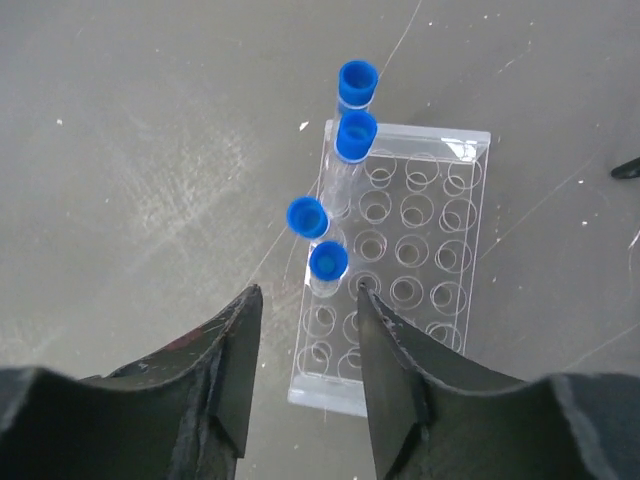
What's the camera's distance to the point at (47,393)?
The depth is 0.036 meters.
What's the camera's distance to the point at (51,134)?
The depth is 0.250 meters.
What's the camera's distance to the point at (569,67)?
The depth is 0.202 meters.
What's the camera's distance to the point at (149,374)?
The depth is 0.071 meters.
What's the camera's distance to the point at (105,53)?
The depth is 0.247 meters.
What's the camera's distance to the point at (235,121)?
The depth is 0.230 meters.
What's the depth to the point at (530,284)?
That's 0.198 meters.
